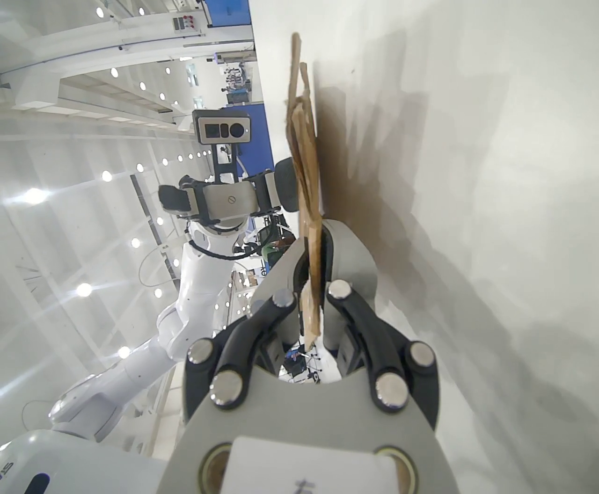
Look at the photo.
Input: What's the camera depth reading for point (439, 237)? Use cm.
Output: 9.1 cm
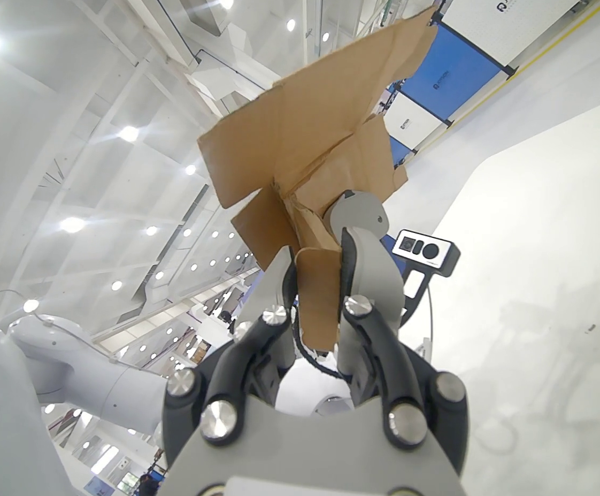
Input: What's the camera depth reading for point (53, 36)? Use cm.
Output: 263.2 cm
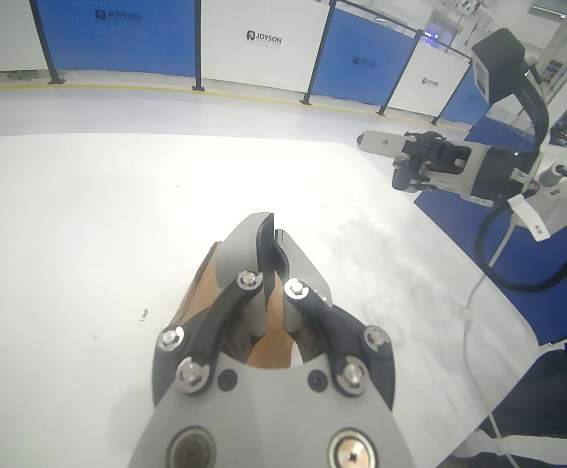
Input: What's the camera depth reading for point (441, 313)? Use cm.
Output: 27.7 cm
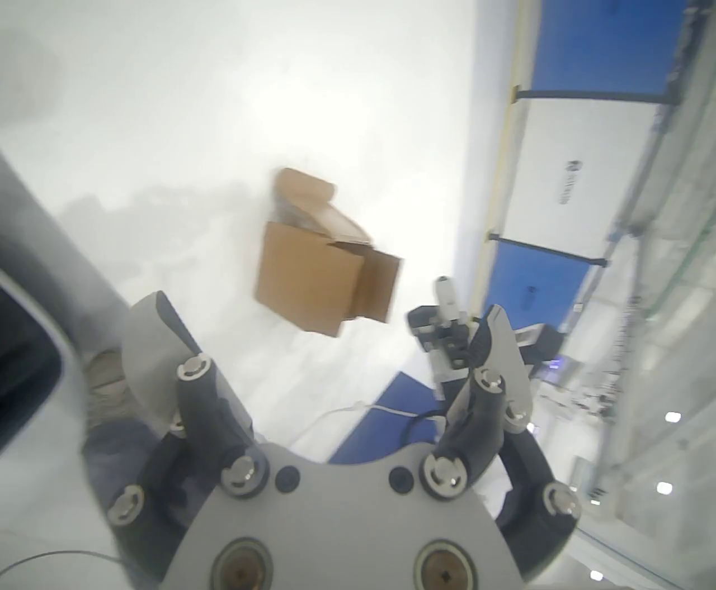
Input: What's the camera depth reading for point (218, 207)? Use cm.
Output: 22.1 cm
